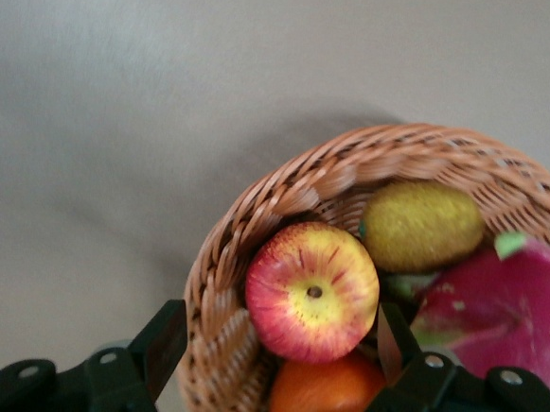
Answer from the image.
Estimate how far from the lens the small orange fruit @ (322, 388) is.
0.186 meters

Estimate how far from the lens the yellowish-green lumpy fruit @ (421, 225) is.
0.187 meters

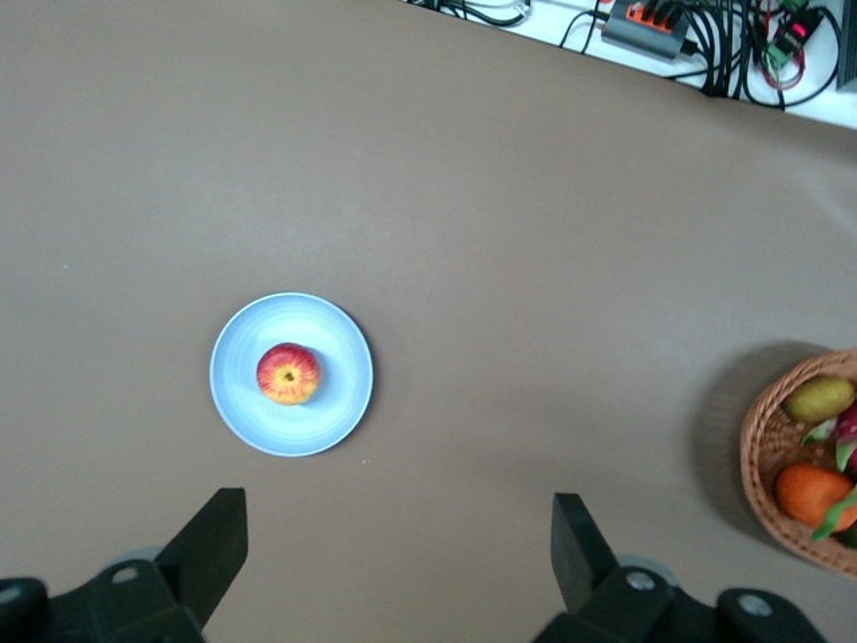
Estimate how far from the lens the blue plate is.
0.636 meters

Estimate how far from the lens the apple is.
0.579 meters

